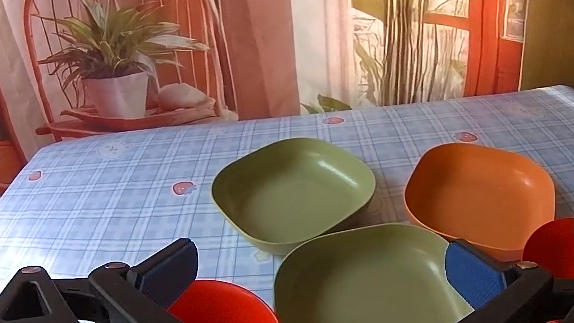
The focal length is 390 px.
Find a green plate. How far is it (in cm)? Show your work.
Pixel: (294, 190)
Endpoints: (229, 221), (361, 161)
Size in the image = √((361 − 229)² + (221 − 161)²) = 145 px
True size ≈ 14.6 cm
Depth = focal length × true size / size in the image = 390 × 14.6 / 145 = 39.3 cm
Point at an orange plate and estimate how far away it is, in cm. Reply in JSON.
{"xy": [488, 197], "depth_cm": 37.4}
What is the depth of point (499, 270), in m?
0.099
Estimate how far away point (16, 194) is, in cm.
43.0
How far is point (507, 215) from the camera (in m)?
0.349
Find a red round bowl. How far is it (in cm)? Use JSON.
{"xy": [222, 311], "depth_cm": 24.7}
